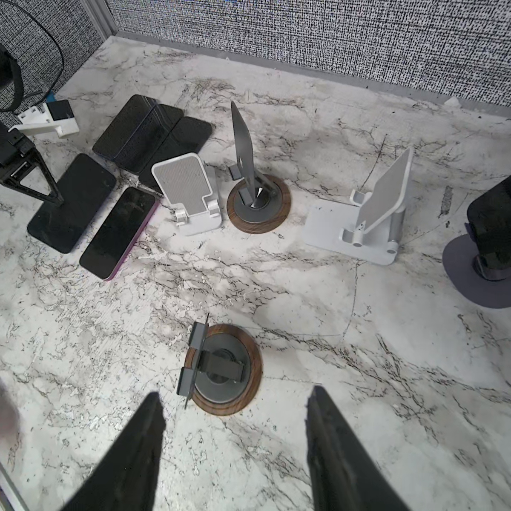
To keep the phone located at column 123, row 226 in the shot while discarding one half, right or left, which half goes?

right

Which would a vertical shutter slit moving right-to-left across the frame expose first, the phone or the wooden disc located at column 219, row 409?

the wooden disc

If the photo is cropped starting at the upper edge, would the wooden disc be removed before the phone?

no

